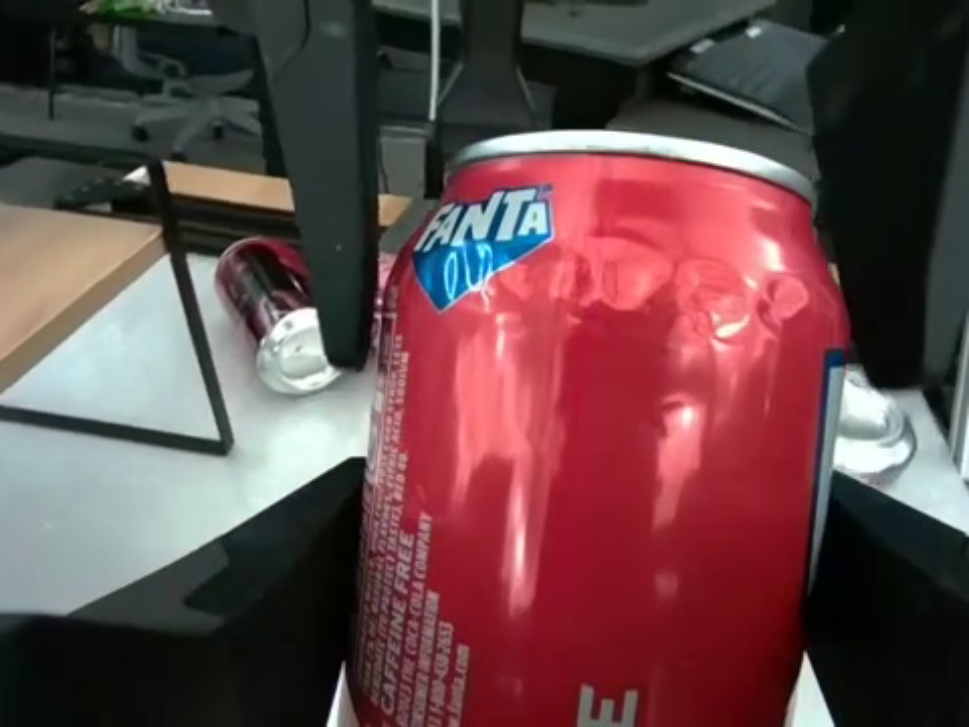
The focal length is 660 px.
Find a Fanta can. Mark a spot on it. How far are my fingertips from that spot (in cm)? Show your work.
Where the fingertips would meet: pixel (554, 484), depth ≈ 11.0 cm
Fanta can: pixel (610, 303), depth ≈ 6.7 cm
Forward = object depth − fingertip depth = 6.7 − 11.0 = -4.3 cm
Right of the fingertips ≈ 0.2 cm
Down from the fingertips ≈ -2.6 cm
Total distance = √(forward² + right² + down²) = √((-4.3)² + 0.2² + (-2.6)²) = 5.0 cm
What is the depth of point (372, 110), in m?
0.086
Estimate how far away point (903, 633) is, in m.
0.070
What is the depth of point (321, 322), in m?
0.083
